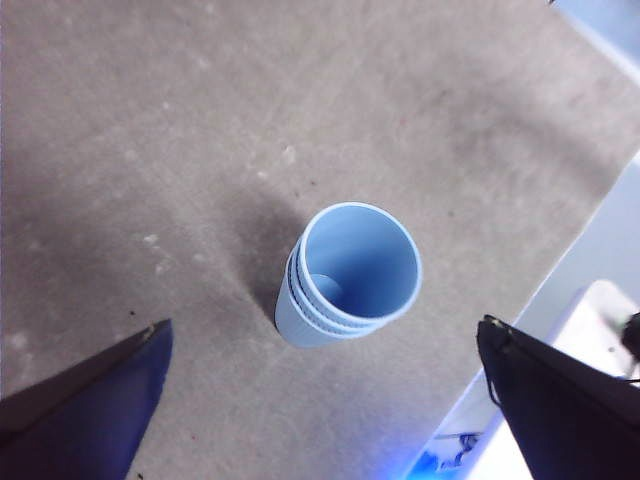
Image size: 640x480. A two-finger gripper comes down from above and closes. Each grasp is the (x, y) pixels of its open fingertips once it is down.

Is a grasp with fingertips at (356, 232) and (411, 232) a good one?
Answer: No

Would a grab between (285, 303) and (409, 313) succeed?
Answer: Yes

